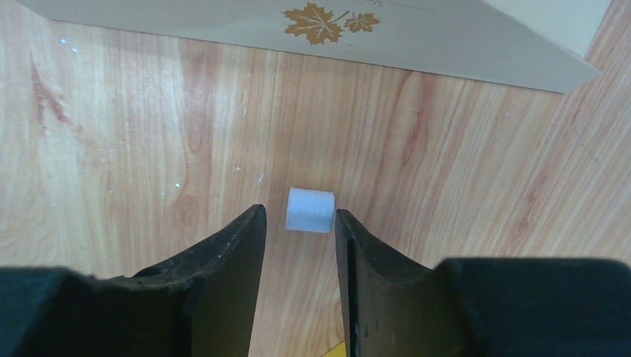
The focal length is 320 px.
What distance is the small white cylinder from the robot's fingertips? Answer: about 0.8 cm
